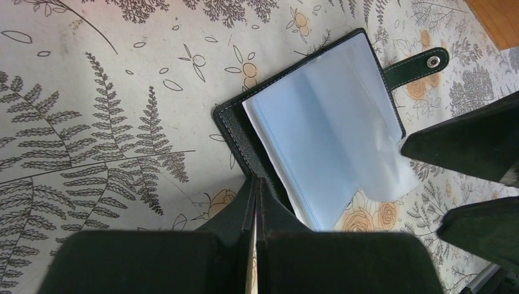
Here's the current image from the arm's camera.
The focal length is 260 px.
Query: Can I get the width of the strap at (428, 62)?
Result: 1.9 centimeters.
